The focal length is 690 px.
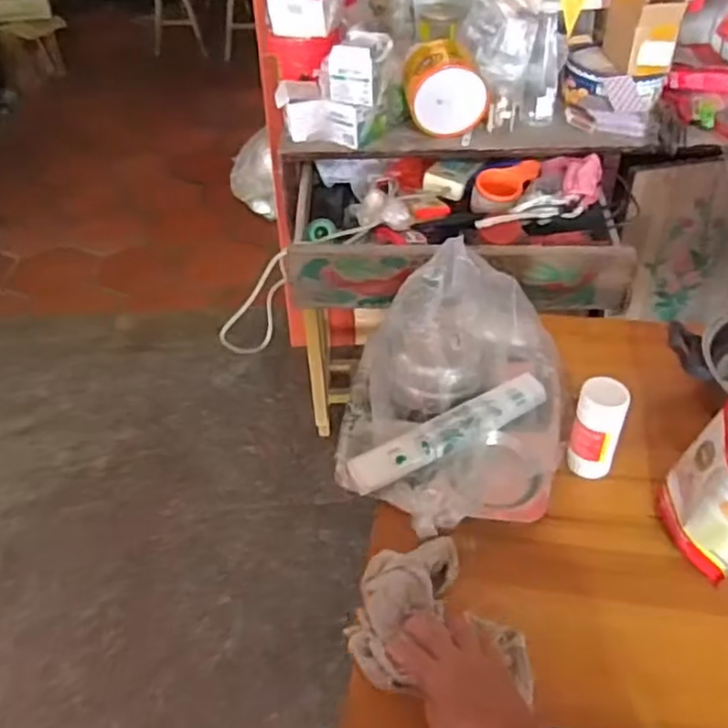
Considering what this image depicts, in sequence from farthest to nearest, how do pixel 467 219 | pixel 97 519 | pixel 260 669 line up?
1. pixel 97 519
2. pixel 260 669
3. pixel 467 219

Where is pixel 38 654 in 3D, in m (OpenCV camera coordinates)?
(-0.592, 0.521, 1.306)

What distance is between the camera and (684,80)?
4.171 feet

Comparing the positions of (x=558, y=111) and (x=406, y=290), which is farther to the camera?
(x=558, y=111)

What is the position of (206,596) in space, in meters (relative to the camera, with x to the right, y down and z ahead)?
(-0.315, 0.458, 1.422)

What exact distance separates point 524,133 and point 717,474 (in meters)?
0.740

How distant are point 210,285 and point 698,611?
2.288 m

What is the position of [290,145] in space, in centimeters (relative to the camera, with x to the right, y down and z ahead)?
(-13.2, -40.1, 121.8)

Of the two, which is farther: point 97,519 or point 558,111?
point 97,519

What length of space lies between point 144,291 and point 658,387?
2.060 m

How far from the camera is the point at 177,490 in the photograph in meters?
1.691

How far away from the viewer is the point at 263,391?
77.85 inches

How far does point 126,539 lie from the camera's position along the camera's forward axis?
1.613 metres

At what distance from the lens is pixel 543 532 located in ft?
2.489

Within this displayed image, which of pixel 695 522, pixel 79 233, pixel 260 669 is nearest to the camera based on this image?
pixel 695 522

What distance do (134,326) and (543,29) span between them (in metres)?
1.742

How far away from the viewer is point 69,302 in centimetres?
243.6

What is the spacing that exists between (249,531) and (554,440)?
100.9 centimetres

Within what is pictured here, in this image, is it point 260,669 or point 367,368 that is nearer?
point 367,368

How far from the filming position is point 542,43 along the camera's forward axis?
1143 millimetres

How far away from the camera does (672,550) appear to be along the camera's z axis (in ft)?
2.443

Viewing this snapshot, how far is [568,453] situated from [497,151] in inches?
23.79

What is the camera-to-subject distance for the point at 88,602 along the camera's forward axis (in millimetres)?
1372
